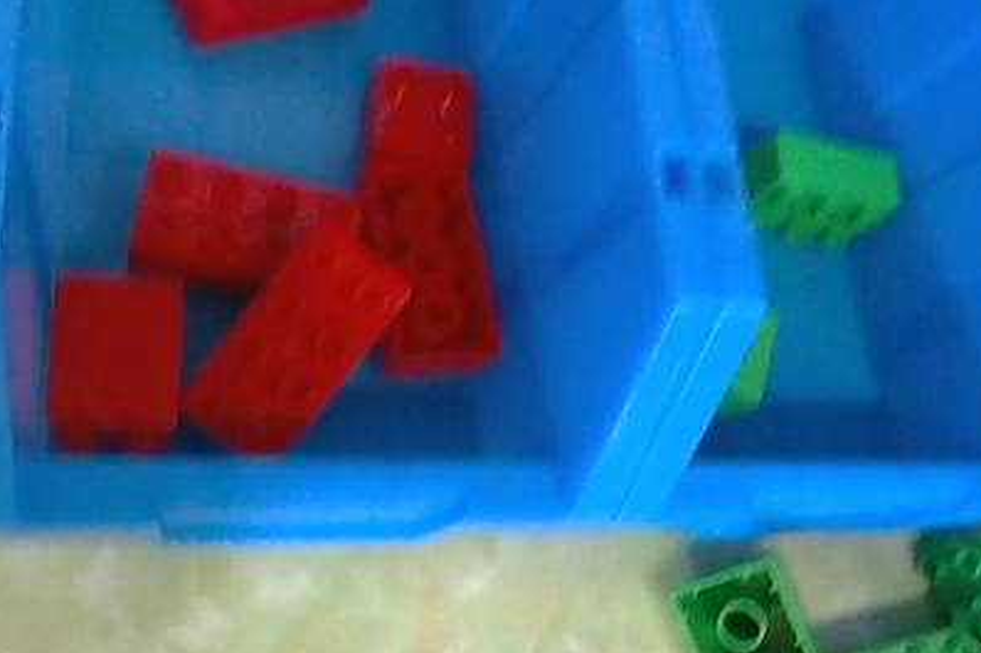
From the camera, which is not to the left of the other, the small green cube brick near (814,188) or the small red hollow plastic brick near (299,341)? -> the small green cube brick
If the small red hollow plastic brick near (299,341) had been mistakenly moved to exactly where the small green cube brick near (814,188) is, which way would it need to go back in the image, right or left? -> left
